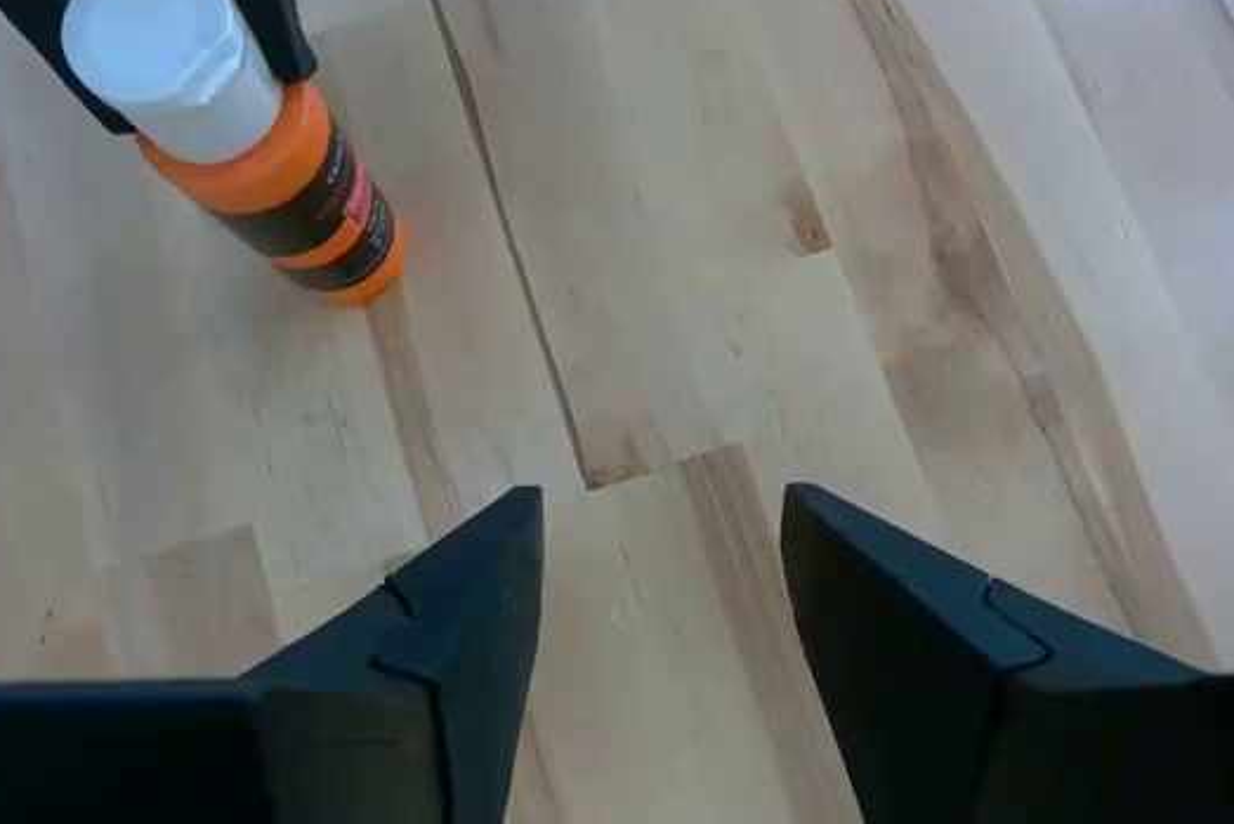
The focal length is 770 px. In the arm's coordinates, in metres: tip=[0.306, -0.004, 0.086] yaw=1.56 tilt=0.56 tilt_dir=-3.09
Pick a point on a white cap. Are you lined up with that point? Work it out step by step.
White cap: at (156, 41)
Where the gripper would land: (660, 537)
Error right in the image: about -0.081 m
Error up in the image: about 0.074 m
Image right, in the arm's axes = (cos(yaw), sin(yaw)) = (cos(1.56), sin(1.56)) = (0.011, 1.000)
Image up, in the arm's axes = (-sin(yaw), cos(yaw)) = (-1.000, 0.011)
Move = error right * image right + error up * image up = -0.081 * (0.011, 1.000) + 0.074 * (-1.000, 0.011) = (-0.075, -0.080) m
Target = tip + move = (0.306, -0.004) + (-0.075, -0.080) = (0.231, -0.084) m
Distance to move = sqrt((-0.075)^2 + (-0.080)^2) = 0.110 m
Lined up (within 0.02 m)? 0.110 >= 0.02, so no
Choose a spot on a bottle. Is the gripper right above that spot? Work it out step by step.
Bottle: at (241, 138)
Where the gripper would land: (660, 537)
Error right in the image: about -0.077 m
Error up in the image: about 0.068 m
Image right, in the arm's axes = (cos(yaw), sin(yaw)) = (cos(1.56), sin(1.56)) = (0.011, 1.000)
Image up, in the arm's axes = (-sin(yaw), cos(yaw)) = (-1.000, 0.011)
Move = error right * image right + error up * image up = -0.077 * (0.011, 1.000) + 0.068 * (-1.000, 0.011) = (-0.069, -0.076) m
Target = tip + move = (0.306, -0.004) + (-0.069, -0.076) = (0.237, -0.080) m
Distance to move = sqrt((-0.069)^2 + (-0.076)^2) = 0.103 m
Lined up (within 0.02 m)? 0.103 >= 0.02, so no
